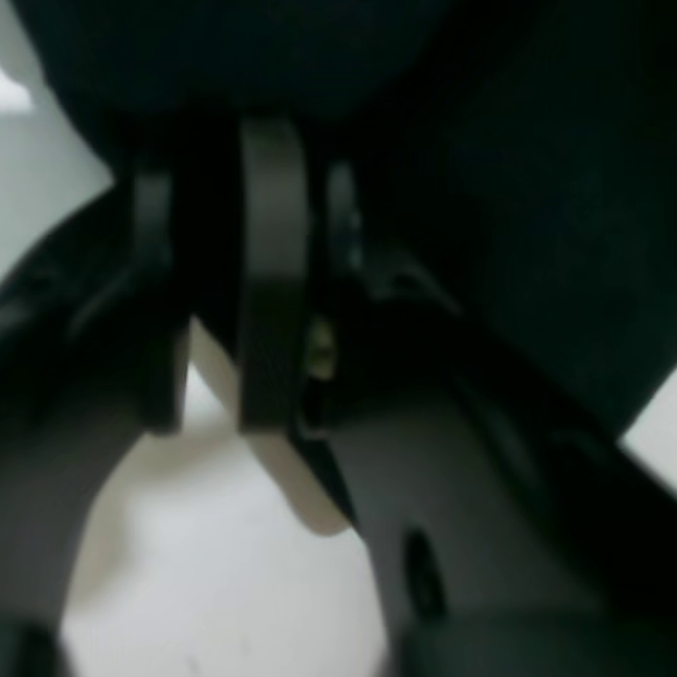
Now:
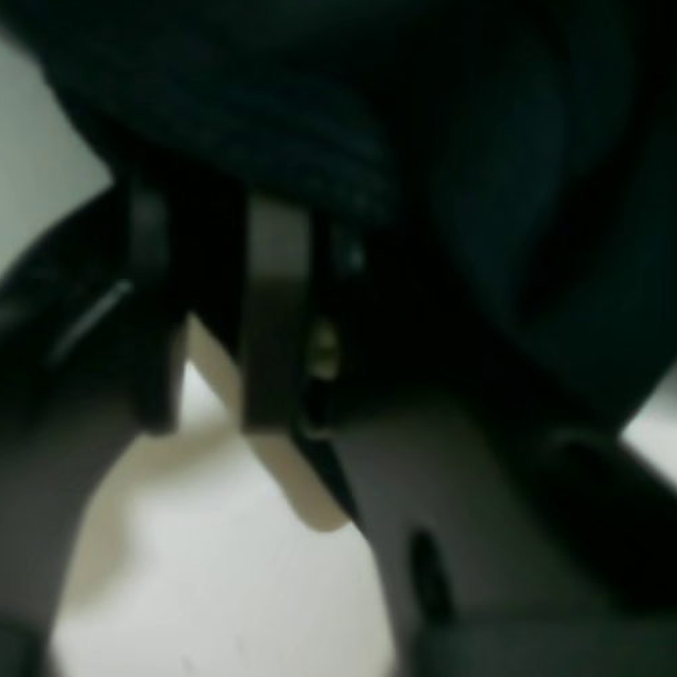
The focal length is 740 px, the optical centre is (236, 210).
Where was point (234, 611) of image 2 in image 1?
[235, 611]
